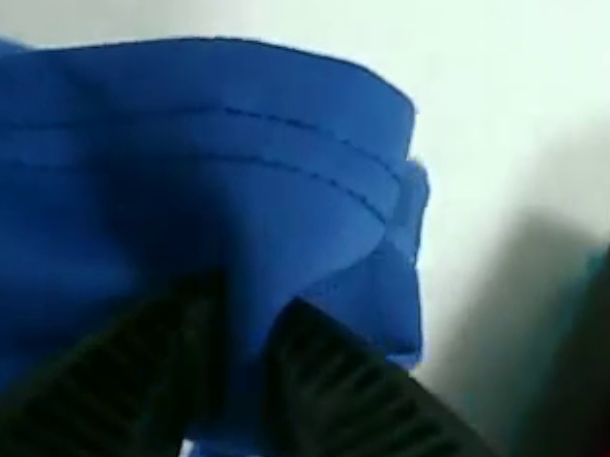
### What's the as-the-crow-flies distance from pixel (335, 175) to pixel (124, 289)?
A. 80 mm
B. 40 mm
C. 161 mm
B

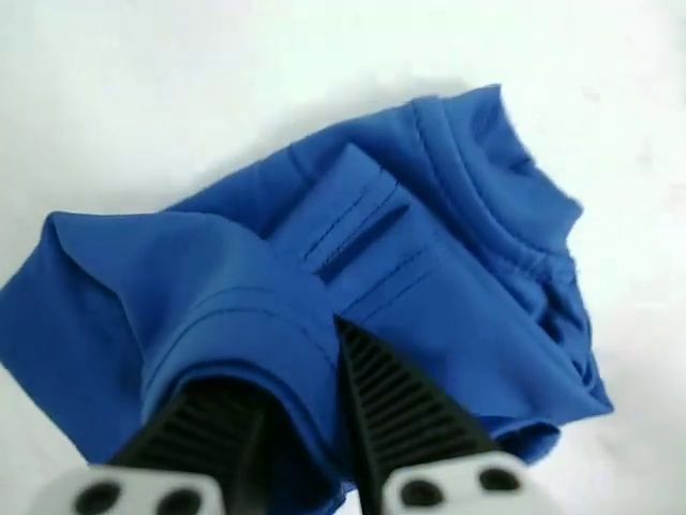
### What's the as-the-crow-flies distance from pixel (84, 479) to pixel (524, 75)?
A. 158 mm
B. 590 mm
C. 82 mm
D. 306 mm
A

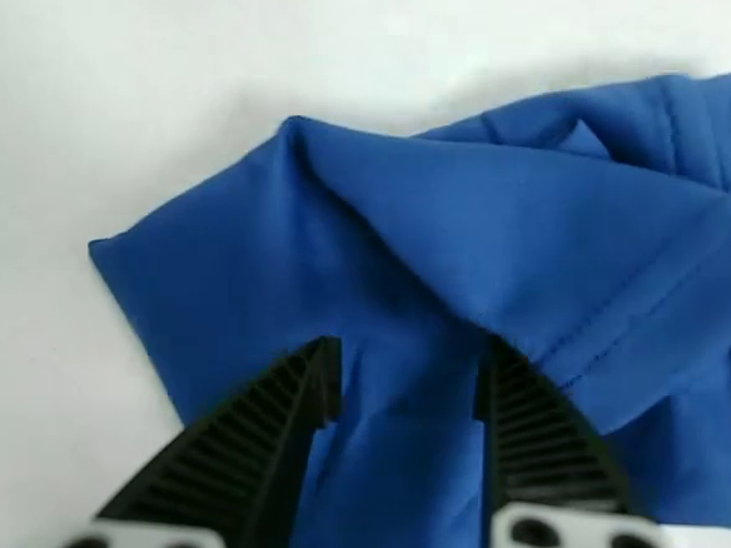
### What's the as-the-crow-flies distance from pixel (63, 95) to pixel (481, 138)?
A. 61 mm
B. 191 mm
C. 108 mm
C

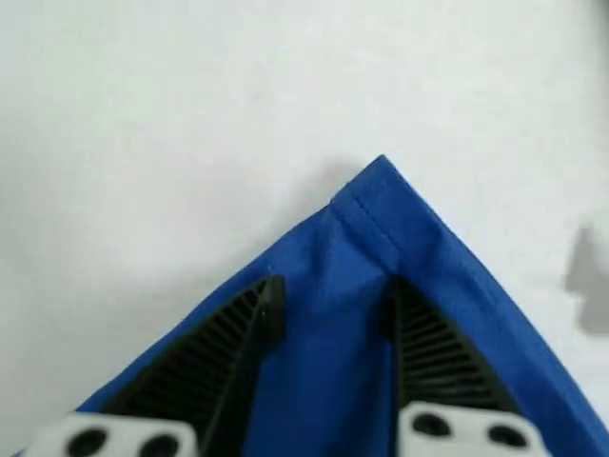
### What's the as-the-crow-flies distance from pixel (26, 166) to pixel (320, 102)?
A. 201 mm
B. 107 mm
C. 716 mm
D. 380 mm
B

